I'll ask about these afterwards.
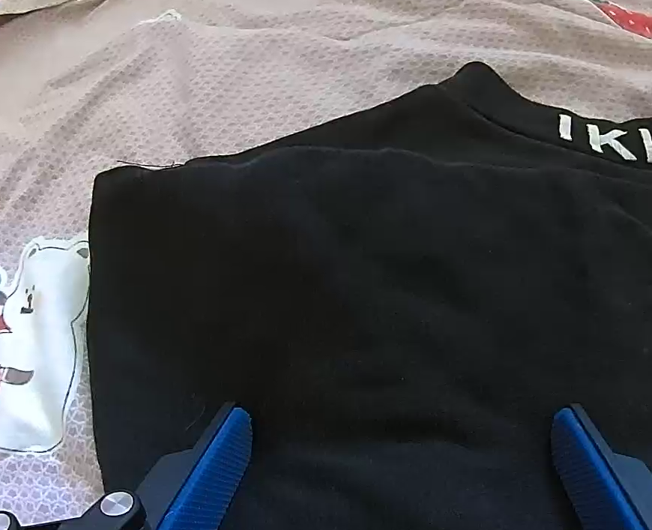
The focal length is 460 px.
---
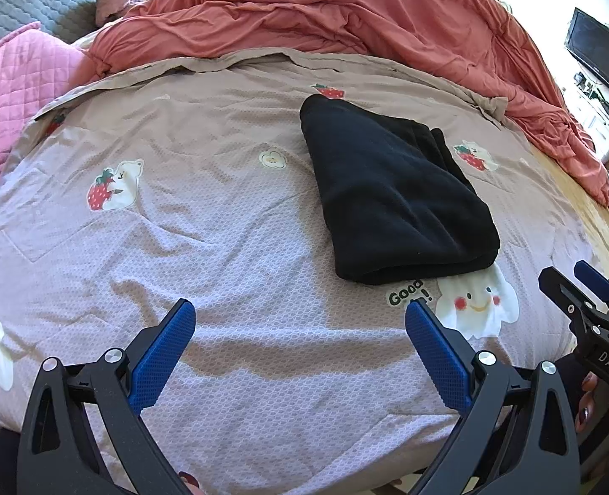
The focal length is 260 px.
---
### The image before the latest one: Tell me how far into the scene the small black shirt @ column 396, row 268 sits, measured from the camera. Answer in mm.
113 mm.

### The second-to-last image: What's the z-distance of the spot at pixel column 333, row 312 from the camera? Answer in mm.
The spot at pixel column 333, row 312 sits about 109 mm away.

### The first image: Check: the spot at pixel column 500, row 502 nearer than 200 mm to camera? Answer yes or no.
Yes.

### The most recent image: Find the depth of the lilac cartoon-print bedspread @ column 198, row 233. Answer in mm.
Estimated at 237 mm.

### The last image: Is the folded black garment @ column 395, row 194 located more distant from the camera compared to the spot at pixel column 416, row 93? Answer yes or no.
No.

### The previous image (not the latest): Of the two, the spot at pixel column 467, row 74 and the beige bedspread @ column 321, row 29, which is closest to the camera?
The spot at pixel column 467, row 74, I think.

